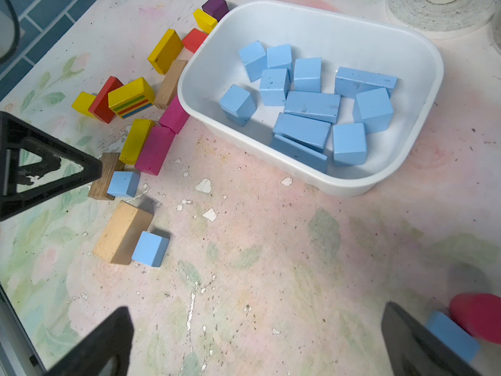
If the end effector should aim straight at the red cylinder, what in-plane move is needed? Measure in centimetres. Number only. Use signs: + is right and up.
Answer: (16.4, -7.7)
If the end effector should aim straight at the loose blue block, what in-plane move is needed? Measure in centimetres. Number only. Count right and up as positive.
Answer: (15.0, -10.0)
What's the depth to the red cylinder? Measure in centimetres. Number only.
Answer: 17.7
